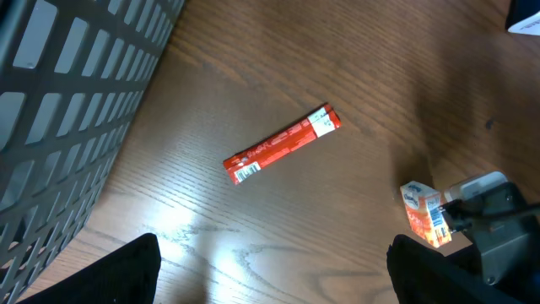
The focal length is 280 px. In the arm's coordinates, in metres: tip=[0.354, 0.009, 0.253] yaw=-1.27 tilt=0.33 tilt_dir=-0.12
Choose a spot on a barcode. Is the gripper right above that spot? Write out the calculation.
Barcode: pixel (251, 168)
Spot straight below the gripper: (242, 146)
Error right in the image ≈ 0.012 m
Error up in the image ≈ -0.027 m
Image right, in the arm's axes = (cos(yaw), sin(yaw)) = (cos(-1.27), sin(-1.27)) = (0.296, -0.955)
Image up, in the arm's axes = (-sin(yaw), cos(yaw)) = (0.955, 0.296)
Move = error right × image right + error up × image up = 0.012 × (0.296, -0.955) + (-0.027) × (0.955, 0.296) = (-0.022, -0.019) m
Target = tip + move = (0.354, 0.009) + (-0.022, -0.019) = (0.332, -0.010) m
Distance to move = √((-0.022)² + (-0.019)²) = 0.029 m
Lined up (within 0.02 m)? 0.029 ≥ 0.02, so no
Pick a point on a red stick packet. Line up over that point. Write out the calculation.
Red stick packet: pixel (321, 122)
Spot straight below the gripper: (242, 146)
Error right in the image ≈ 0.101 m
Error up in the image ≈ 0.032 m
Image right, in the arm's axes = (cos(yaw), sin(yaw)) = (cos(-1.27), sin(-1.27)) = (0.296, -0.955)
Image up, in the arm's axes = (-sin(yaw), cos(yaw)) = (0.955, 0.296)
Move = error right × image right + error up × image up = 0.101 × (0.296, -0.955) + 0.032 × (0.955, 0.296) = (0.060, -0.087) m
Target = tip + move = (0.354, 0.009) + (0.060, -0.087) = (0.414, -0.078) m
Distance to move = √(0.060² + (-0.087)²) = 0.106 m
Lined up already (within 0.02 m)? 0.106 ≥ 0.02, so no
